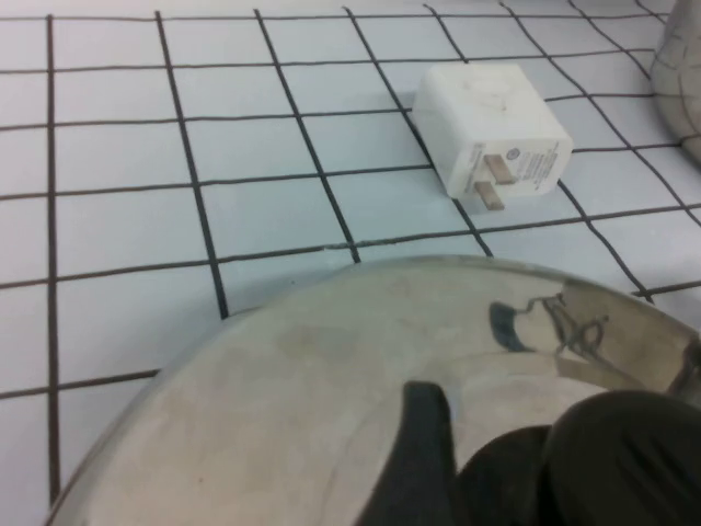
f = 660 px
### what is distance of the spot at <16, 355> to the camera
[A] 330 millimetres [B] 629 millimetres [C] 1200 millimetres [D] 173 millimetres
[D] 173 millimetres

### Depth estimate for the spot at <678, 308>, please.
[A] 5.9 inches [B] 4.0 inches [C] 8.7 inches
[C] 8.7 inches

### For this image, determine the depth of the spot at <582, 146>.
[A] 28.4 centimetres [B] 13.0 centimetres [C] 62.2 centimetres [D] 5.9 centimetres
[A] 28.4 centimetres

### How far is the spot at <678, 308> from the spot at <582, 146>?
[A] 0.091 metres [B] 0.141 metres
[A] 0.091 metres

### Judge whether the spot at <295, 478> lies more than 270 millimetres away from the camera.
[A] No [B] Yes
[A] No

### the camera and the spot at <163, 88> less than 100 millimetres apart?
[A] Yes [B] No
[B] No

